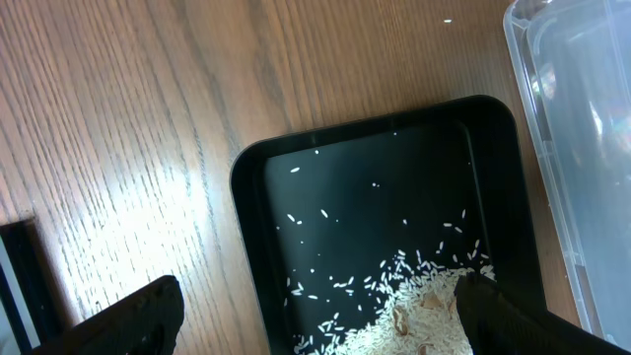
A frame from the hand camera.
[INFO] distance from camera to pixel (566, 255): 262 millimeters
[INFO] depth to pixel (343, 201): 240 millimeters
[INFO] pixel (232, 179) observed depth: 193 millimeters
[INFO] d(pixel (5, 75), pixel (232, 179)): 180 millimeters
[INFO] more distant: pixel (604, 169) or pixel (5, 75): pixel (604, 169)
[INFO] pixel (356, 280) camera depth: 244 millimeters
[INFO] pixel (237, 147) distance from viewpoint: 235 millimeters
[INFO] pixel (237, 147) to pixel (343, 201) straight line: 88 millimeters
